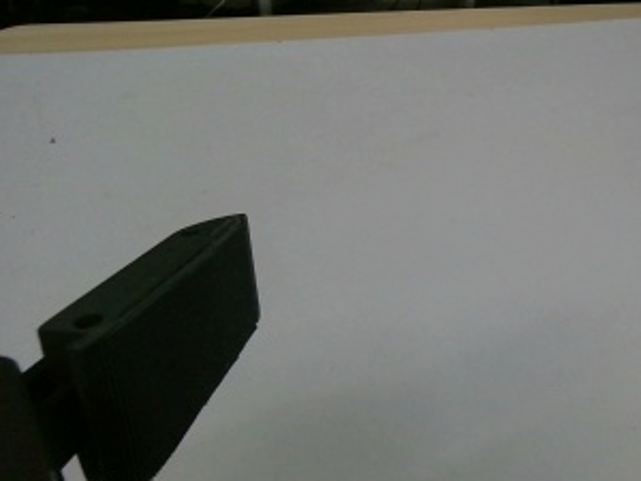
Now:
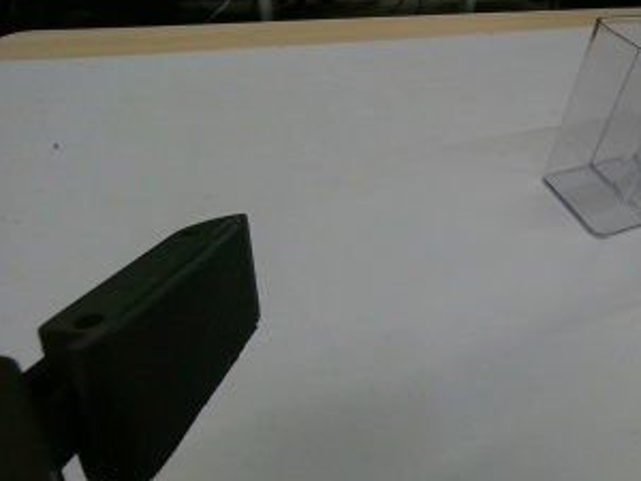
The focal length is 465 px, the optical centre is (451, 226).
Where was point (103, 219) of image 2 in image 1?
[101, 214]
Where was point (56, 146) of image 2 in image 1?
[53, 140]
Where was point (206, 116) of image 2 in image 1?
[204, 111]
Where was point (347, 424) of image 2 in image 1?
[347, 421]
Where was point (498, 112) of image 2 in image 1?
[499, 107]
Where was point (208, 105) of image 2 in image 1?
[207, 100]
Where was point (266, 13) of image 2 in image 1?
[265, 9]
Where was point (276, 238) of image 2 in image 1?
[276, 234]
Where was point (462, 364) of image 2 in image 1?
[463, 361]
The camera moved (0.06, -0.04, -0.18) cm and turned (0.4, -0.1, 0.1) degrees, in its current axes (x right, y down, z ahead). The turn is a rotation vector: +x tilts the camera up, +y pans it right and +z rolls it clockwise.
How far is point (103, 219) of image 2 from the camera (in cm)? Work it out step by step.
In image 1: (101, 214)
Lens distortion: small
With the camera's turn undone = (101, 214) rotated by (-0.4, 0.1, -0.1) degrees = (102, 218)
Disparity in x = 102 − 103 = -1 px, too small to triangulate
Depth by eye ≈ 22.6 cm
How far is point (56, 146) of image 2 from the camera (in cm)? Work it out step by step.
In image 1: (53, 140)
Lens distortion: small
With the camera's turn undone = (53, 140) rotated by (-0.4, 0.1, -0.1) degrees = (55, 144)
Disparity in y = 144 − 146 = -2 px, too small to triangulate
Depth by eye ≈ 25.8 cm
